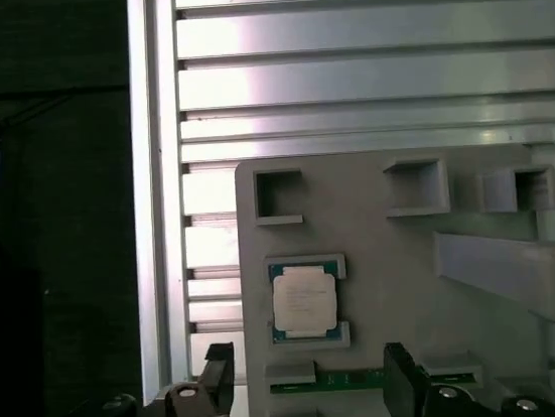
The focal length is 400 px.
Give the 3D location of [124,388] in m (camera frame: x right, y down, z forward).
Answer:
(-0.432, 0.508, 1.137)

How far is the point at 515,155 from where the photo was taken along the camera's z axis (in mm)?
289

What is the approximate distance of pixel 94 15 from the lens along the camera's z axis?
1176mm

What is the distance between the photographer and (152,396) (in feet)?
0.98

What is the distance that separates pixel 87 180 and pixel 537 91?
1142 mm

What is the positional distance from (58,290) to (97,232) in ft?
0.66

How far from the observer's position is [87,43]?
1174 mm

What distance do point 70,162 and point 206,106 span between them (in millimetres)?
1022

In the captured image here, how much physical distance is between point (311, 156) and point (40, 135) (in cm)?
114.8

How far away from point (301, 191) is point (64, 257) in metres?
1.08

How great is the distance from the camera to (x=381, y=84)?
29.9 cm

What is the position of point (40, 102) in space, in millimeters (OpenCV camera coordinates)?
(-644, -290, 1084)

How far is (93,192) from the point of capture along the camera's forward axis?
1156mm

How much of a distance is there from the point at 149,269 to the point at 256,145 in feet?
0.40

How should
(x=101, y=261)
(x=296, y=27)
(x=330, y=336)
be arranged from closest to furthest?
(x=330, y=336), (x=296, y=27), (x=101, y=261)

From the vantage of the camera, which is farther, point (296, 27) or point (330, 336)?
point (296, 27)

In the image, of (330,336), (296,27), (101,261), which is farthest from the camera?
(101,261)

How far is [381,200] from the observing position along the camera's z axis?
291 mm

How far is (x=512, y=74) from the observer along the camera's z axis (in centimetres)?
29.4

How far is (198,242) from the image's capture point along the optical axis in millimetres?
303

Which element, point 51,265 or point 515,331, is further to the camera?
point 51,265

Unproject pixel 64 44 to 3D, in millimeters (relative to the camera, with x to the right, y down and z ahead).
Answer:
(-632, -487, 1178)
